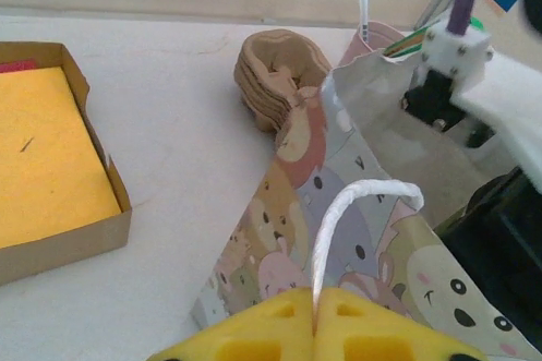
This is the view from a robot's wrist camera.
For the fingers to line up with the paper bag @ (350, 133), the hand should shift 1.3 cm right.
Viewed through the wrist-mounted camera, the paper bag @ (350, 133) is displaced vertically from the gripper's boresight by 0.9 cm up.
Moving straight along its axis, the tool tip reaches the level of the paper bag @ (350, 133) after 7.7 cm.
